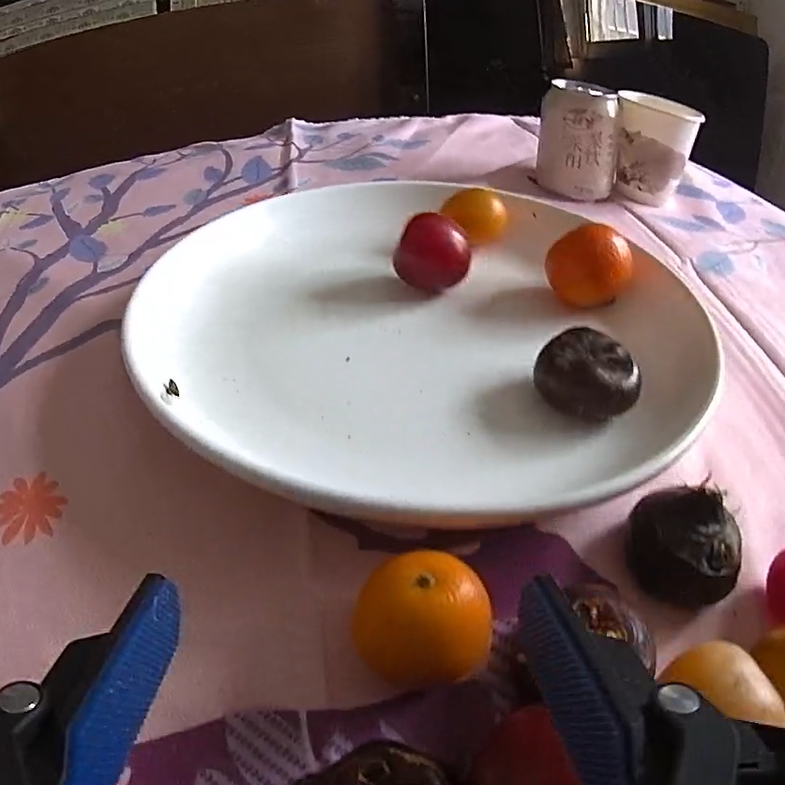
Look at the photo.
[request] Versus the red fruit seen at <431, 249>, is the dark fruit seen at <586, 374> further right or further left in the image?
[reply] right
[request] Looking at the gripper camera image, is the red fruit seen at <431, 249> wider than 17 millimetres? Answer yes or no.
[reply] yes
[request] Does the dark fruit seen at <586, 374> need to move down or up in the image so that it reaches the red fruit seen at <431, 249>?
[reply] up
